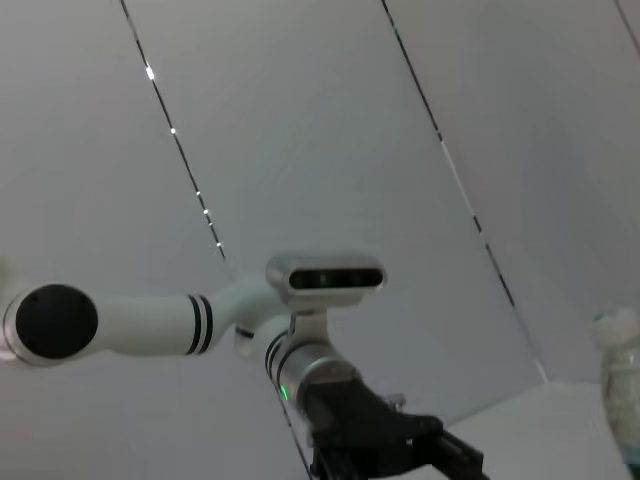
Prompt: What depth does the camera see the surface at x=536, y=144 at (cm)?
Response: 80.5 cm

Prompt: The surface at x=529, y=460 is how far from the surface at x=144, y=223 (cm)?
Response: 59.0 cm

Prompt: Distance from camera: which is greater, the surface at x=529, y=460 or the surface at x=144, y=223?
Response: the surface at x=144, y=223

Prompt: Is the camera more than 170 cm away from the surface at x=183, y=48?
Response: nope

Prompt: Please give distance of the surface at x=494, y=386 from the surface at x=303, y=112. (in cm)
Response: 52.3 cm

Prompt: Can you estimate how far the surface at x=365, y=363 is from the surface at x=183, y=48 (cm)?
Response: 55.3 cm

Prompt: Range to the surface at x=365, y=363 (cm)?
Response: 92.0 cm

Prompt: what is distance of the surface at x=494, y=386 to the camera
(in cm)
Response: 95.2 cm

